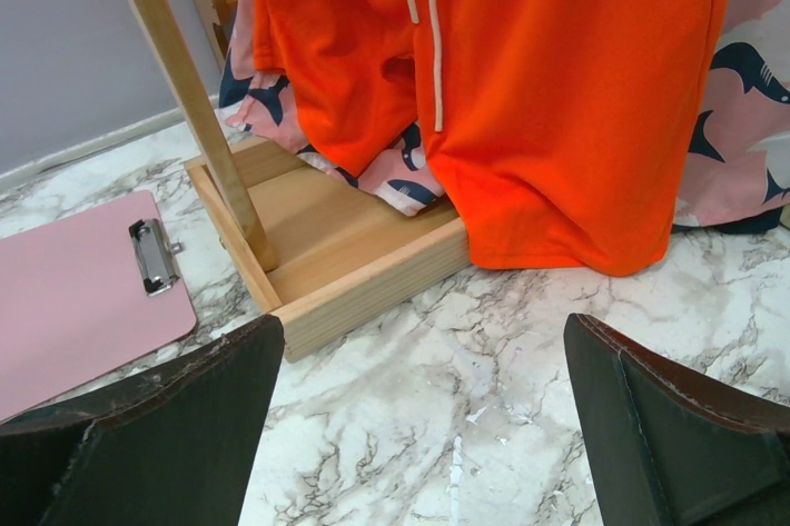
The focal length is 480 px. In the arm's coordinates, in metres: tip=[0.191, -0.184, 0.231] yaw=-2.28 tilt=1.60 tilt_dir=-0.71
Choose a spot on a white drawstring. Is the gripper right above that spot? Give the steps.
White drawstring: at (436, 26)
Going straight down, the gripper lands at: (442, 517)
Offset right in the picture ≈ -0.001 m
Offset up in the picture ≈ 0.323 m
Picture right, in the arm's axes = (cos(yaw), sin(yaw)) = (cos(-2.28), sin(-2.28)) = (-0.651, -0.759)
Picture up, in the arm's axes = (-sin(yaw), cos(yaw)) = (0.759, -0.651)
Move = offset right × picture right + offset up × picture up = -0.001 × (-0.651, -0.759) + 0.323 × (0.759, -0.651) = (0.246, -0.210) m
Goal = tip + move = (0.191, -0.184) + (0.246, -0.210) = (0.437, -0.394) m
Length of the move = √(0.246² + (-0.210)²) = 0.323 m
Lined up (within 0.02 m)? 0.323 ≥ 0.02, so no
